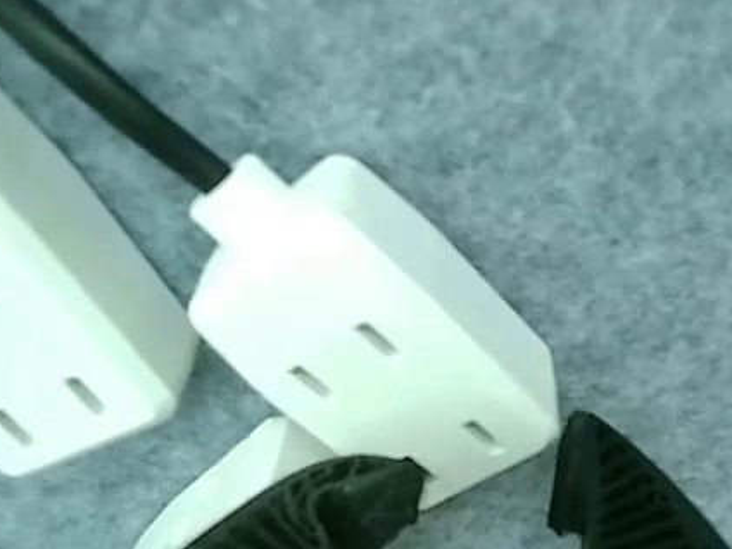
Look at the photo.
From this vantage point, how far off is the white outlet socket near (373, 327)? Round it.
About 0.13 m.
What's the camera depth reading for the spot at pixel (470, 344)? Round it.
About 0.13 m.
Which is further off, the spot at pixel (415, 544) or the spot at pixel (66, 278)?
The spot at pixel (415, 544).
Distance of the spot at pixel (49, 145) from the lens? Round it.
About 0.15 m.
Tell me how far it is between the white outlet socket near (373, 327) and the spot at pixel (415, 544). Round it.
About 0.09 m.
